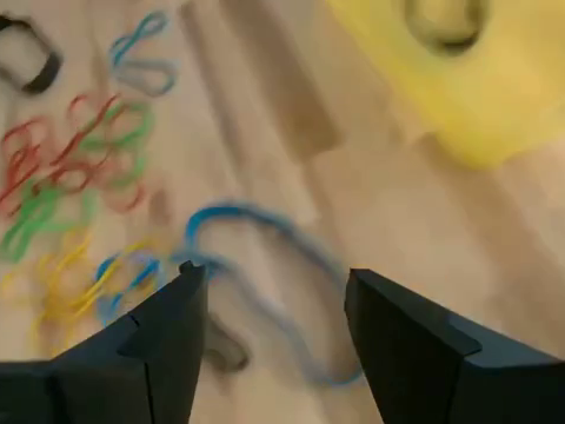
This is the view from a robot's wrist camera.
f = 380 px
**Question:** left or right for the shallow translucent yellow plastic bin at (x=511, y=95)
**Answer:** right

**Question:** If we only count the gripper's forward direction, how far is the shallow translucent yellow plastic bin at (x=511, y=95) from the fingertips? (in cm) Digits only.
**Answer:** 19

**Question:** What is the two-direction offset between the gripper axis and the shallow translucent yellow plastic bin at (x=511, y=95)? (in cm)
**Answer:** right by 18, up by 4

